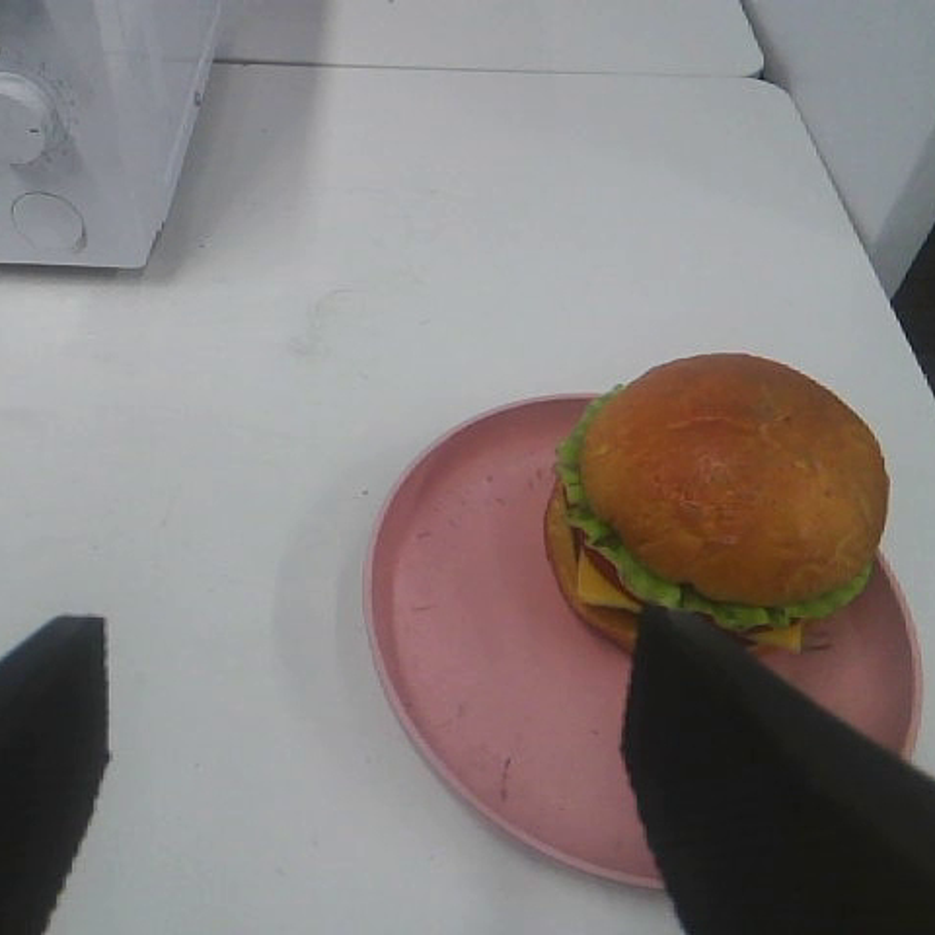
the round button at [45, 219] grasp width - 4 centimeters.
measured depth of the pink plate - 37 centimeters.
straight-line distance the round button at [45, 219] to the burger at [721, 486] - 35 centimeters.
